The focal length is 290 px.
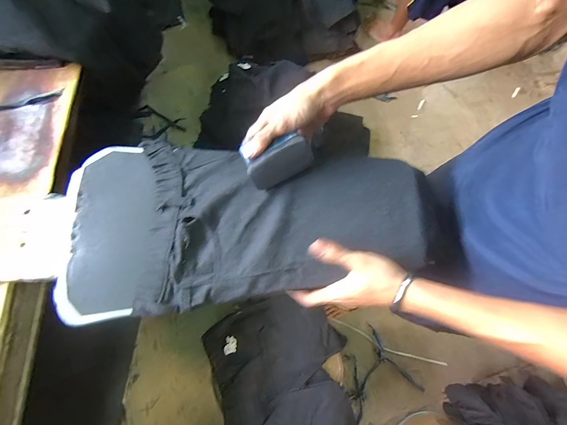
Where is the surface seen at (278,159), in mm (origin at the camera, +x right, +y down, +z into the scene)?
(-7, -70, 394)

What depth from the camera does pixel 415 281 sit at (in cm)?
36.0

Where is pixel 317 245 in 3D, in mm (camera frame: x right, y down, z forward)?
(44, 43, 376)

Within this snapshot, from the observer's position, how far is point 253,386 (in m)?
0.723

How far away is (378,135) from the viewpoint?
1417 millimetres

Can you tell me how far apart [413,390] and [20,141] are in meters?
1.356

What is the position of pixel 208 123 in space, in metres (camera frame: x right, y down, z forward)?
(-0.240, -0.283, 0.943)

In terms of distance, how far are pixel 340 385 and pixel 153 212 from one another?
659 mm

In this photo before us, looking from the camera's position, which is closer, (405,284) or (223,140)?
(405,284)

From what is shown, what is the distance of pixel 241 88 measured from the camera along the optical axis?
959 millimetres

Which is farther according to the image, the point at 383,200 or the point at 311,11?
the point at 311,11

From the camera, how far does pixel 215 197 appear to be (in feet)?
1.382

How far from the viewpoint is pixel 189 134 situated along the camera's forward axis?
1.439 m

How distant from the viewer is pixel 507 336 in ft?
0.993

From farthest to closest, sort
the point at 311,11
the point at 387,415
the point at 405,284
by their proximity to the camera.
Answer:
the point at 311,11 > the point at 387,415 > the point at 405,284

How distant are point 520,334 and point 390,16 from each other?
175.0 cm

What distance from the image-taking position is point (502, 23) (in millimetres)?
328

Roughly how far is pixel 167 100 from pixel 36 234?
115.5cm

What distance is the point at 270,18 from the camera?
1.406 metres

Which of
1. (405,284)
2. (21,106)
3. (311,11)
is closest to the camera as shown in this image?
(405,284)

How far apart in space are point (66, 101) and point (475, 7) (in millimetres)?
605

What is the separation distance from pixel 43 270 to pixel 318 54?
1.489 m

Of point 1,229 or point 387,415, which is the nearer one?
point 1,229
